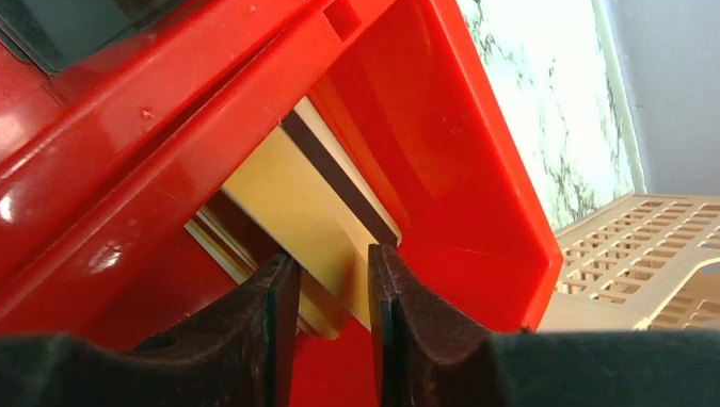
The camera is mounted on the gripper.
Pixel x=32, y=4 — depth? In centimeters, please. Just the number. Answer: 11.4
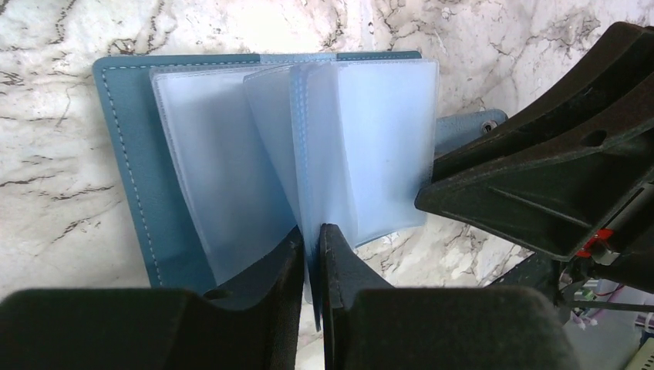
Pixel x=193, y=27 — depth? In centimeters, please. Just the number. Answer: 12.6
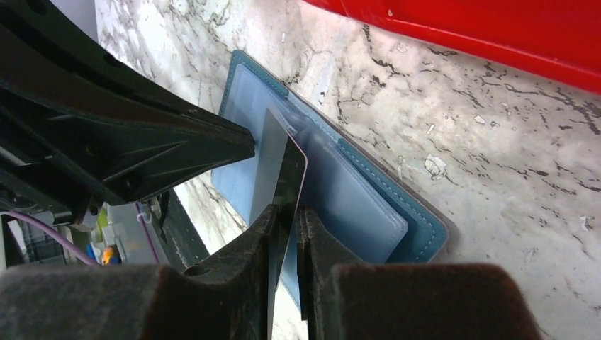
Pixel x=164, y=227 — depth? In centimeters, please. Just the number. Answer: 40.0
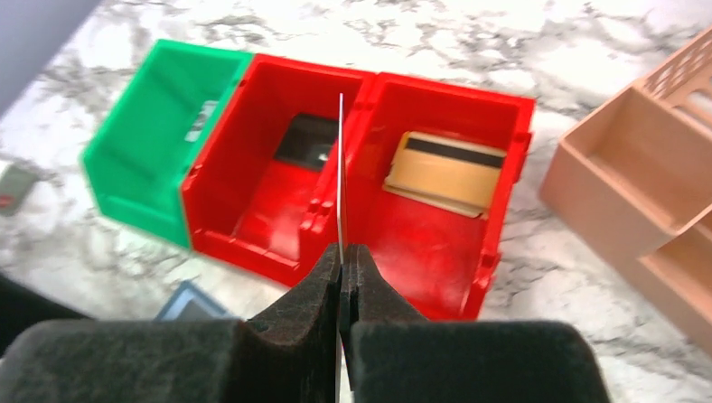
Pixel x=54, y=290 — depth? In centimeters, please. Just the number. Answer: 40.2
